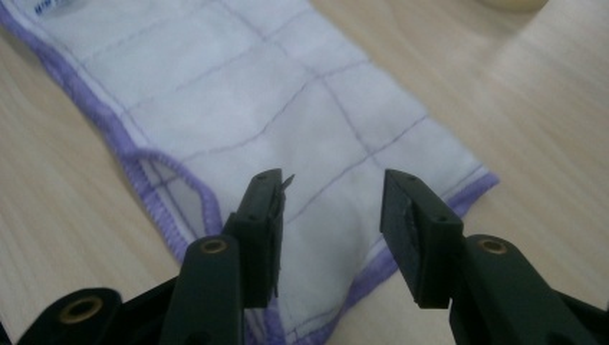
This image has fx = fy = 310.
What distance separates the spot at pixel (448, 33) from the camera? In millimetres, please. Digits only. 198
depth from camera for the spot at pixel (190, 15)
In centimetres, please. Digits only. 18.6
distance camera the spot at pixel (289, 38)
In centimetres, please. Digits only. 18.5
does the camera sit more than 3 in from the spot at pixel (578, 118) Yes.
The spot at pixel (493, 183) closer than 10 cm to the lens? No.
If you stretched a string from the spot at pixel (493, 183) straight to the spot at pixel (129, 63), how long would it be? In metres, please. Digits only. 0.201
